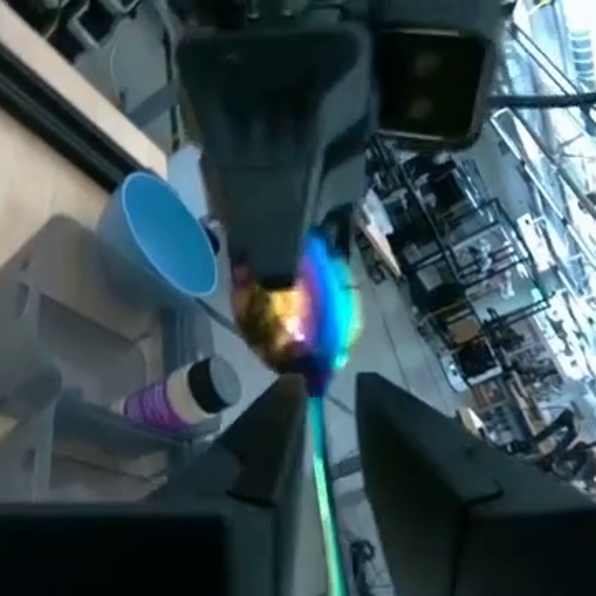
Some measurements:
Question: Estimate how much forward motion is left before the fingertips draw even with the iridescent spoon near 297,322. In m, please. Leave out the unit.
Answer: 0.029

